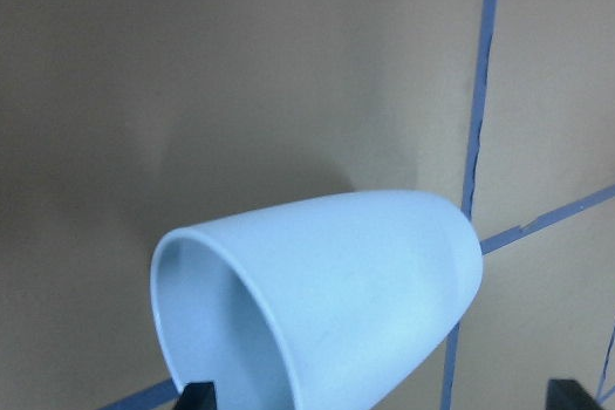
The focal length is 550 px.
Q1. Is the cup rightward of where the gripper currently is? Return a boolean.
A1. False

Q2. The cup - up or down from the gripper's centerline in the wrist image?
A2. Up.

